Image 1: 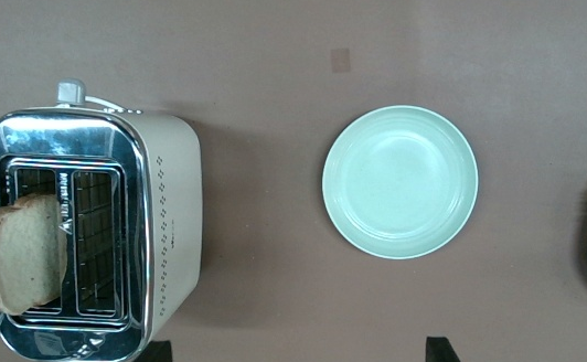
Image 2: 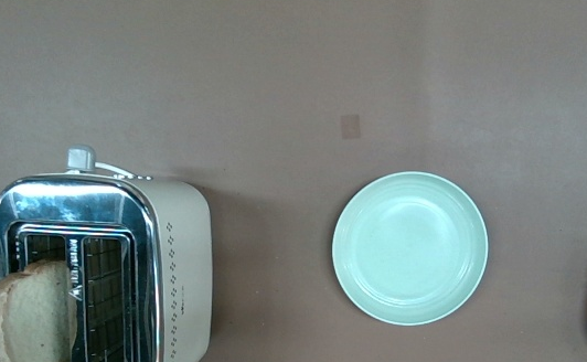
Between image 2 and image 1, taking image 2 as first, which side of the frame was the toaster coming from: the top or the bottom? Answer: The bottom.
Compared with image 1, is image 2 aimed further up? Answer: Yes.
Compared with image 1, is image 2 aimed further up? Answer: Yes.
